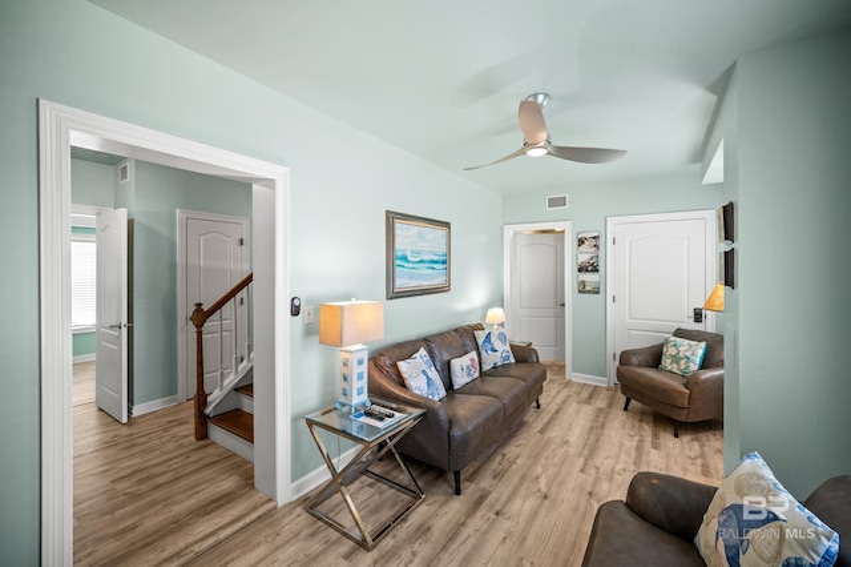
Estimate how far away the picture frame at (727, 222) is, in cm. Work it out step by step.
Endpoints: (729, 201), (730, 242)
Real span ≈ 23.9 cm
Span in pixels = √((730 − 729)² + (242 − 201)²) = 41 px
Focal length ≈ 370 px
Depth = focal length × real span ÷ span in pixels = 370 × 23.9 ÷ 41 = 215.7 cm
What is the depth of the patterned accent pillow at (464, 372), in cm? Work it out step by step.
Endpoints: (450, 376), (479, 364)
Real span ≈ 29.7 cm
Span in pixels = √((479 − 450)² + (376 − 364)²) = 31 px
Depth = focal length × real span ÷ span in pixels = 370 × 29.7 ÷ 31 = 354.5 cm
